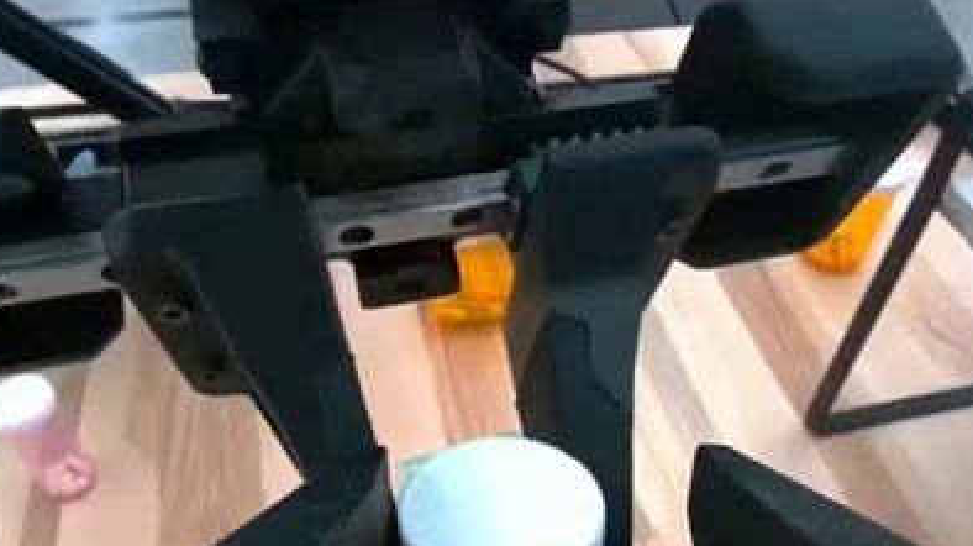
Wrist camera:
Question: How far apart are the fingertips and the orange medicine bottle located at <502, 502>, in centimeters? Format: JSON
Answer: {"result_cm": 1.2}

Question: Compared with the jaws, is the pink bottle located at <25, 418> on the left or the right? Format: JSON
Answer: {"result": "left"}

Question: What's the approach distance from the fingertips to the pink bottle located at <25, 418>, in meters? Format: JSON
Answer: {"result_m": 0.196}

